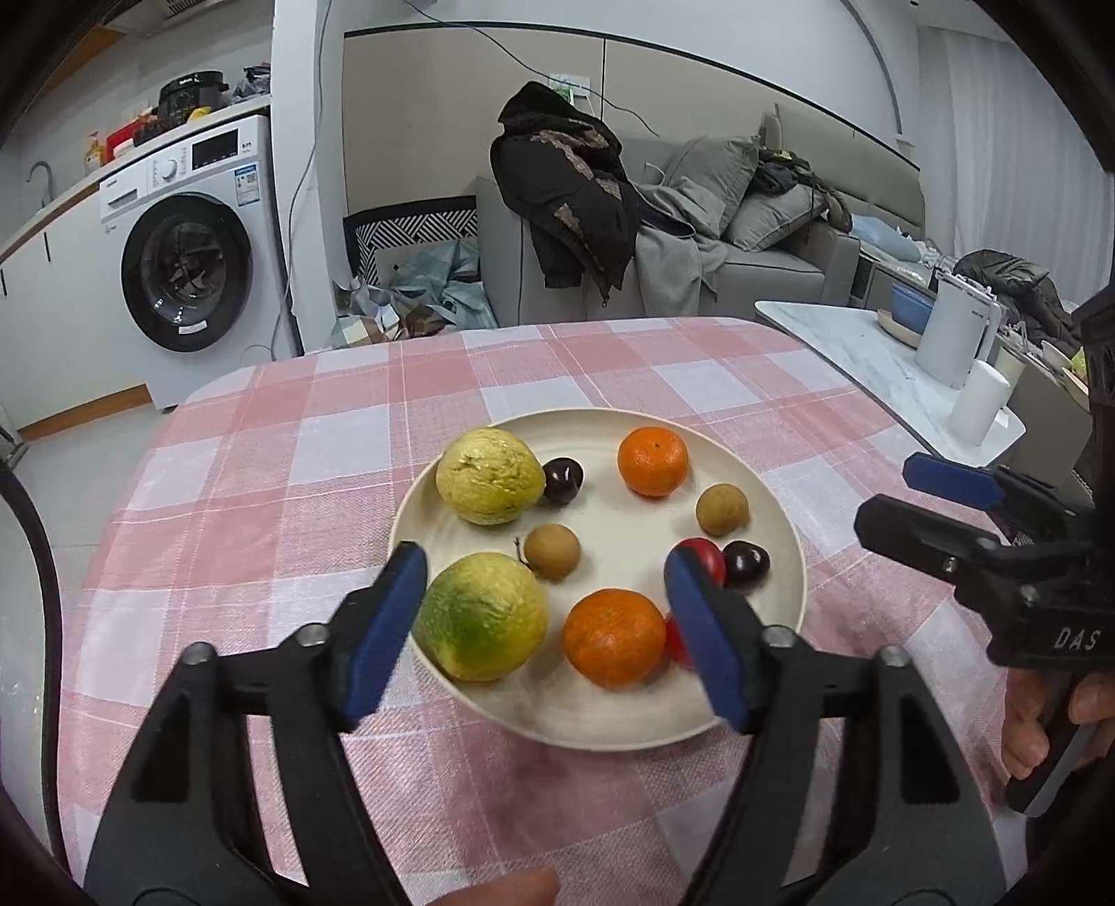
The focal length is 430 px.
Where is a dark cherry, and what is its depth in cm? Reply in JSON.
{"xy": [562, 479], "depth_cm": 22.4}
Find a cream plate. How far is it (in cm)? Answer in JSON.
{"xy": [781, 614], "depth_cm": 16.0}
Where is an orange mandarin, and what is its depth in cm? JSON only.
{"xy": [614, 647], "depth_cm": 13.6}
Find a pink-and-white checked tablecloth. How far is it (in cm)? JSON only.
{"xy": [279, 488], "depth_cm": 23.5}
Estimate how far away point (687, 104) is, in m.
1.398
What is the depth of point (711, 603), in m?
0.084
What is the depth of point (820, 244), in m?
1.263
